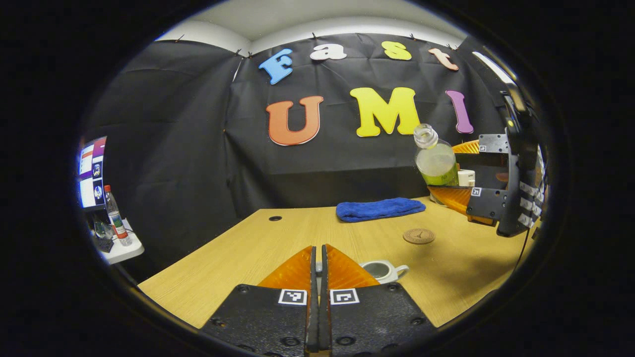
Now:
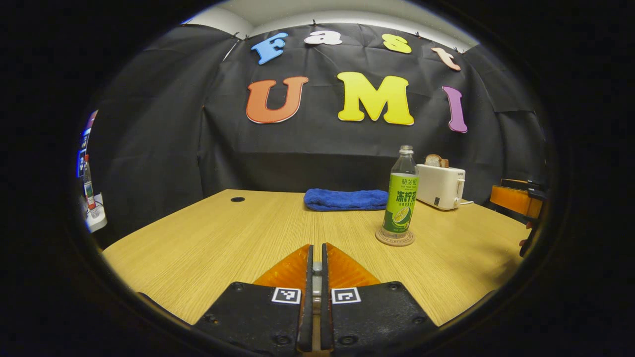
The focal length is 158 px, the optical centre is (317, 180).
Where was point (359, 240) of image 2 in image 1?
[391, 244]
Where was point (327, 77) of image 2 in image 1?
[341, 95]
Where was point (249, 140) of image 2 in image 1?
[277, 161]
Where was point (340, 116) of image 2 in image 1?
[358, 133]
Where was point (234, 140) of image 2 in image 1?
[262, 162]
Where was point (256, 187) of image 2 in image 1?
[289, 206]
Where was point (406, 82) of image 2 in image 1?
[413, 92]
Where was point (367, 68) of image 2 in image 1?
[375, 81]
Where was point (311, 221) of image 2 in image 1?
[348, 232]
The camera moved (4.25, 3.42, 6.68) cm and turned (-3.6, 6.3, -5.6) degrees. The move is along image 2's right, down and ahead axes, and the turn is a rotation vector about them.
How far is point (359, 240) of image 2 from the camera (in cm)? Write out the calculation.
Same point in image 1: (391, 244)
Lens distortion: too large to triangulate
Estimated depth ≈ 28.7 cm
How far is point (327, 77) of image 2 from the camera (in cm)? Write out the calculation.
Same point in image 1: (341, 95)
Lens distortion: too large to triangulate
Estimated depth ≈ 58.9 cm
